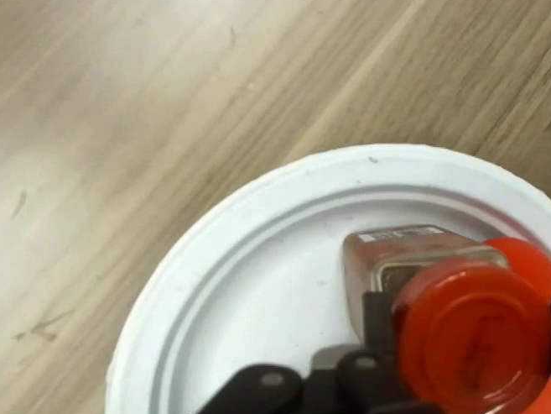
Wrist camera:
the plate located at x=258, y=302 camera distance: 10.0 in
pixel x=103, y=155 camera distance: 10.0 in
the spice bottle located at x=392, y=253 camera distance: 7.6 in
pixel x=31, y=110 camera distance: 9.9 in
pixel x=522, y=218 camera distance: 9.5 in
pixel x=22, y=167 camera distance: 10.0 in
